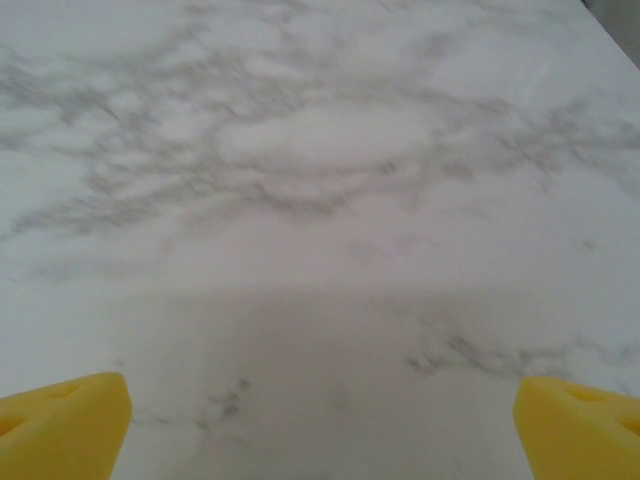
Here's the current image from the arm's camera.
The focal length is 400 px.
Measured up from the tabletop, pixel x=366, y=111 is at 0.0 inches.
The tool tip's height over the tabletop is 2.2 inches.
